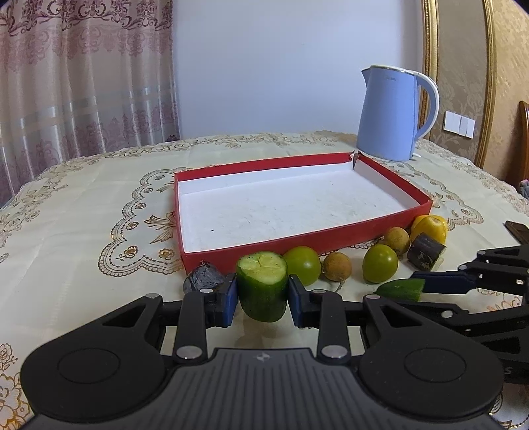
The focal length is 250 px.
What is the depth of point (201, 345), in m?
0.063
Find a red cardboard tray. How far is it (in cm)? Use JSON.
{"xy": [320, 202], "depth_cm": 33.2}
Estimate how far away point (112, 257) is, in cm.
23.3
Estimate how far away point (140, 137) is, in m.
1.091
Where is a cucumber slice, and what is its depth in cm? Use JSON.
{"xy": [261, 272], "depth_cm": 13.6}
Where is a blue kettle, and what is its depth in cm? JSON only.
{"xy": [388, 133], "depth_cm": 50.6}
